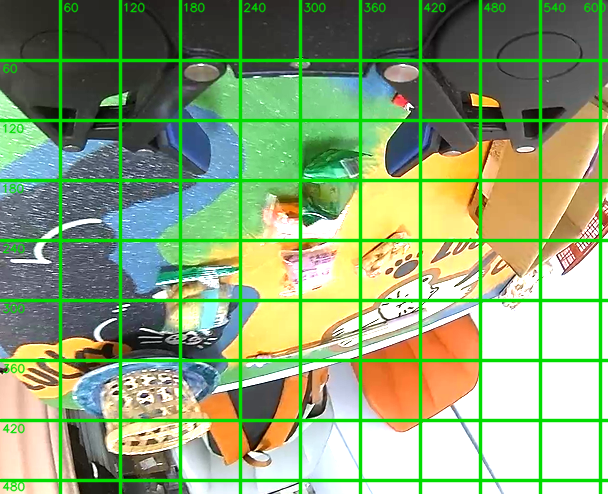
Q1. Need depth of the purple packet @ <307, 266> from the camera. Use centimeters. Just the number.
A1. 26.8

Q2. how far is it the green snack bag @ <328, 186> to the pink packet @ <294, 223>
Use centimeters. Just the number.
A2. 3.8

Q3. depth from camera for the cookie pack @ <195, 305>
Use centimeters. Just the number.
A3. 24.7

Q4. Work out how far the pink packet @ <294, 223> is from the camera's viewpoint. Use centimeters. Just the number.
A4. 22.5

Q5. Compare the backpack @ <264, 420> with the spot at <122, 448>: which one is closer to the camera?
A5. spot at <122, 448>

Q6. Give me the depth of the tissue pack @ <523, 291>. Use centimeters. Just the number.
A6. 66.4

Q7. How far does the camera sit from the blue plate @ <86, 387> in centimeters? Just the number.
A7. 25.3

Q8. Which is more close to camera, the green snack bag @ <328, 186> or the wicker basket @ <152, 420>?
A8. green snack bag

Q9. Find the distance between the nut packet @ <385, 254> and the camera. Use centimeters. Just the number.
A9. 32.3

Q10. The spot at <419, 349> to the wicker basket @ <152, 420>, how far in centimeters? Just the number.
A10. 104.7

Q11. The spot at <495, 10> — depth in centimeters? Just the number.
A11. 3.6

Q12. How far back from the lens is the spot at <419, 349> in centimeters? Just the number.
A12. 111.6

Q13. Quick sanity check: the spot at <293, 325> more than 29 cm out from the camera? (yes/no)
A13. yes

